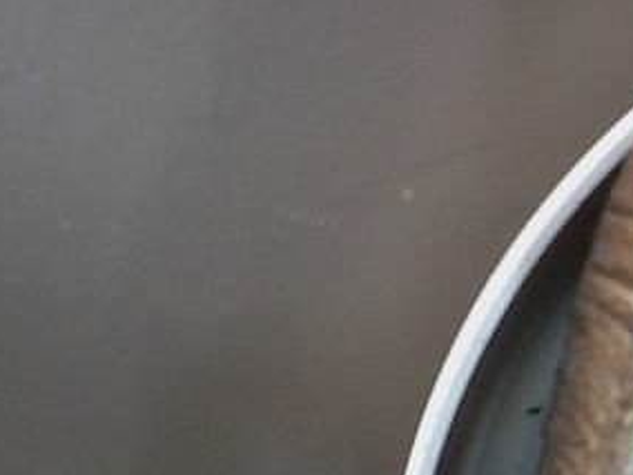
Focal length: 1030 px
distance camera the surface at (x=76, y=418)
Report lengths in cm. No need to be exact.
17
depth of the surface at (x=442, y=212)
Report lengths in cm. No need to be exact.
16
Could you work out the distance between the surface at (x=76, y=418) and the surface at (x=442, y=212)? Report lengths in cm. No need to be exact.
7
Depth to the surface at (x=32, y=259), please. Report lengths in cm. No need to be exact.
16
